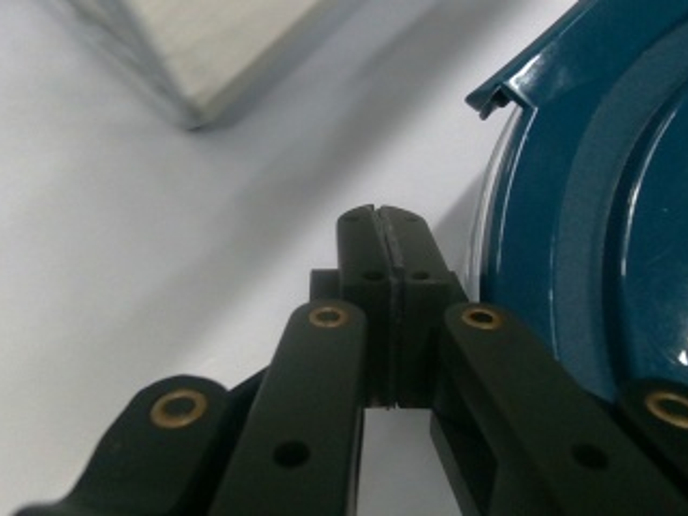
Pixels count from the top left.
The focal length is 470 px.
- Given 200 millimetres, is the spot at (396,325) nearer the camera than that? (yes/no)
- Yes.
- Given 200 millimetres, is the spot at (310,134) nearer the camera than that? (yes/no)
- Yes.
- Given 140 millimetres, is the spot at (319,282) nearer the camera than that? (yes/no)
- Yes.
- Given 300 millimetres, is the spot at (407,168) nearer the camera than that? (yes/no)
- Yes.
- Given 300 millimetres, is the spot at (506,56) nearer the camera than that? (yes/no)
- Yes.
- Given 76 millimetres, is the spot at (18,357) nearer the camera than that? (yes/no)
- No.
